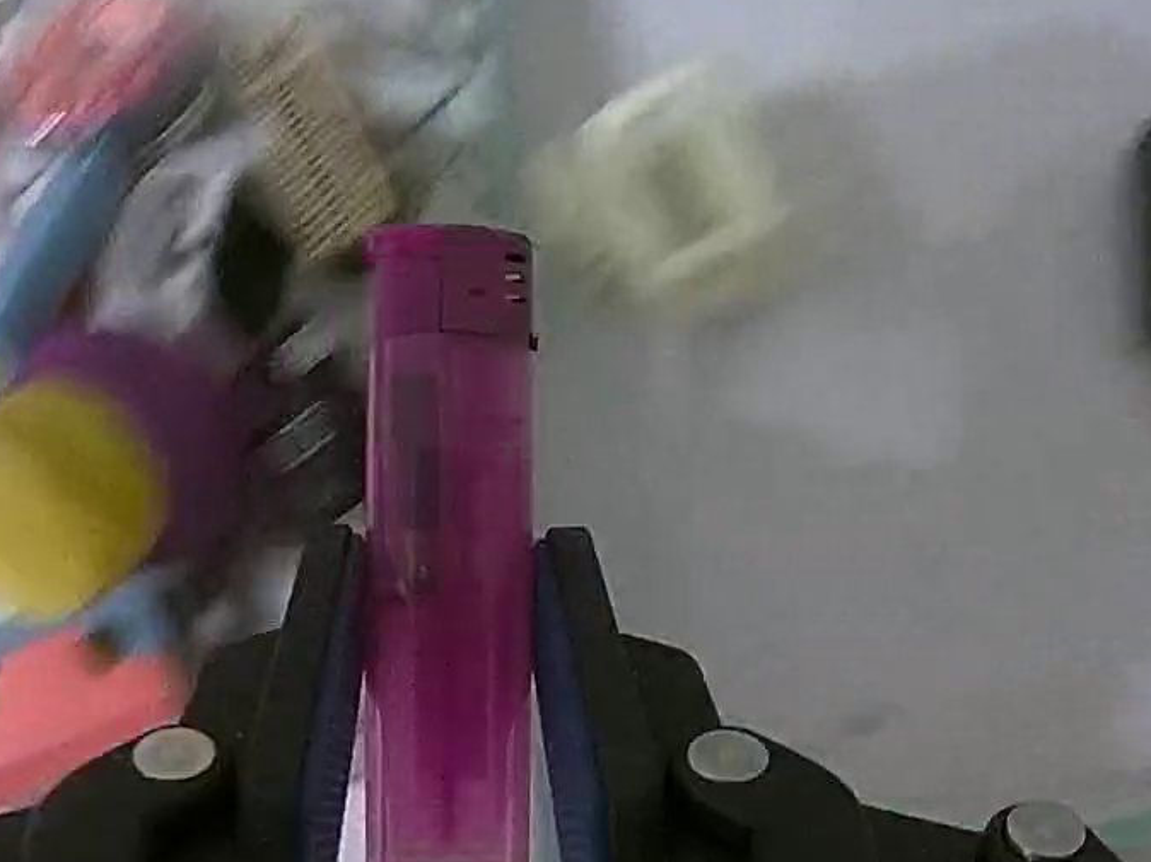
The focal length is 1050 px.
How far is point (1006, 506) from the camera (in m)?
0.194
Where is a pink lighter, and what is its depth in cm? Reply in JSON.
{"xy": [449, 289], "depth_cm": 12.5}
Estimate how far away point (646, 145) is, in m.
0.229
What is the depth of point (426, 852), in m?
0.110
